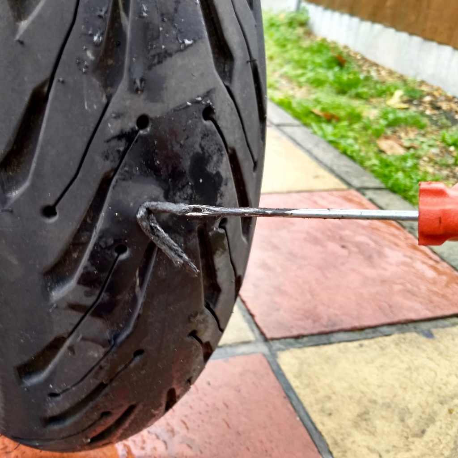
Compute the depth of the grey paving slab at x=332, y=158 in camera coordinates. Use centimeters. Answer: Somewhere near 128.0cm.
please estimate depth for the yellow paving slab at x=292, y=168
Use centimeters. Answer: Its depth is about 122.5cm.
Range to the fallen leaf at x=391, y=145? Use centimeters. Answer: Approximately 131.2cm.
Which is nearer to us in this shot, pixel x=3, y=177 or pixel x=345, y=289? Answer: The nearer one is pixel x=3, y=177.
